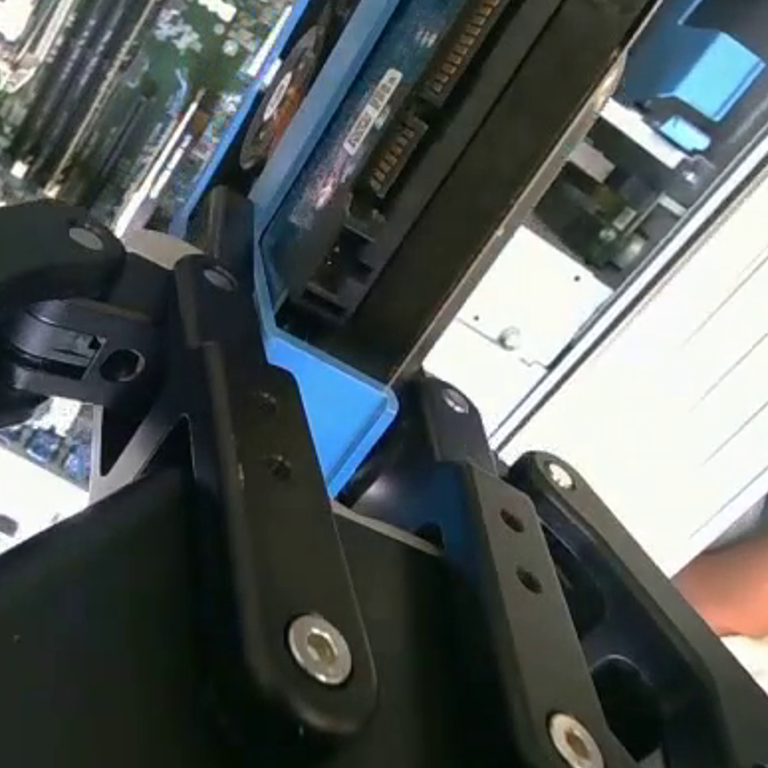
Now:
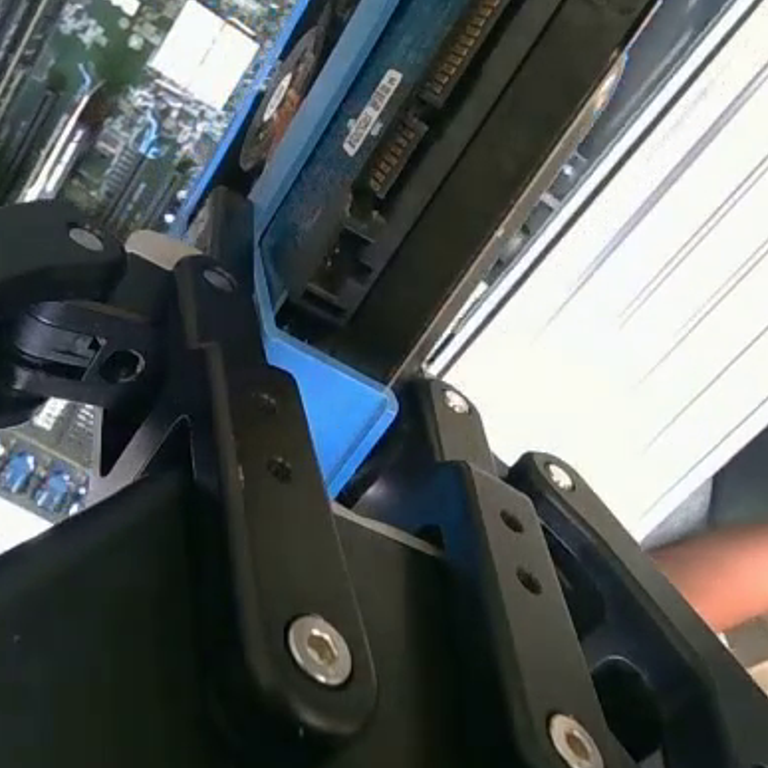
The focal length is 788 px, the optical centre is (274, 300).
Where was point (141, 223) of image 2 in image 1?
hidden
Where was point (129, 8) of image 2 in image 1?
[226, 15]
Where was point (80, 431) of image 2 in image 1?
hidden
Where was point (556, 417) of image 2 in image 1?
[627, 421]
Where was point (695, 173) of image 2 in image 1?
out of view
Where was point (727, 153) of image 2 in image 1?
out of view
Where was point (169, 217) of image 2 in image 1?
hidden
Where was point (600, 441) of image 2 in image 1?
[670, 445]
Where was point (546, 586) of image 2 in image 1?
on the gripper
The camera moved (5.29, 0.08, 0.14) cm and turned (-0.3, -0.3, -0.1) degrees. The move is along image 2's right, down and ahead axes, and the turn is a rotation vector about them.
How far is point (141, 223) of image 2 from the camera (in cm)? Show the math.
Same point in image 1: hidden, so can't triangulate
Depth by eye: about 45.7 cm
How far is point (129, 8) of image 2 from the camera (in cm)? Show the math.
Same point in image 1: (226, 15)
Lens distortion: small
With the camera's turn undone = (226, 15) rotated by (0.3, 0.3, 0.1) degrees = (231, 10)
Parallax in x = 231 - 129 = 102 px
Pixels from centre = 231 - 274 = -43 px
Depth = (focal length * move right - pixels from centre * move ahead) / parallax = (788 * 5.29 - (-43) * 0.14) / 102 = (4168.52 - (-6.02)) / 102 = 4174.54 / 102 = 40.9 cm
